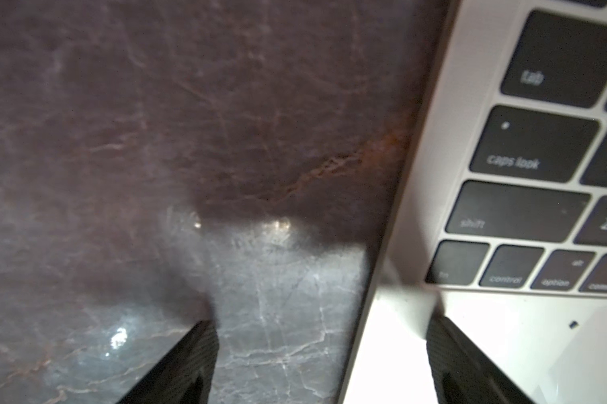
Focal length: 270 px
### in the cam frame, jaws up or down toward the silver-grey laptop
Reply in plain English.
In the picture, up.

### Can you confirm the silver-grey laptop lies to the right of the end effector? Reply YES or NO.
YES

